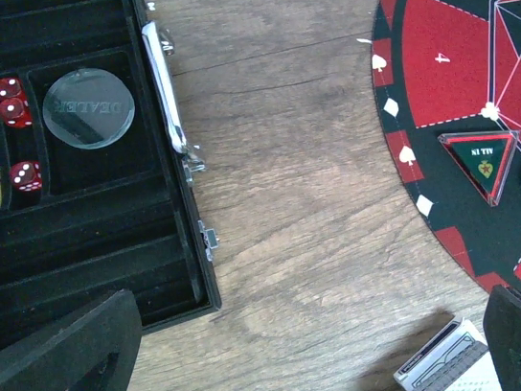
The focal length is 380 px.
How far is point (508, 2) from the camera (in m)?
0.349
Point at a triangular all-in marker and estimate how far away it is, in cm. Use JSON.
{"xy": [482, 152], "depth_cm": 30.5}
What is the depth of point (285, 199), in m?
0.286
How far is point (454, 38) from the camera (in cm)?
33.3
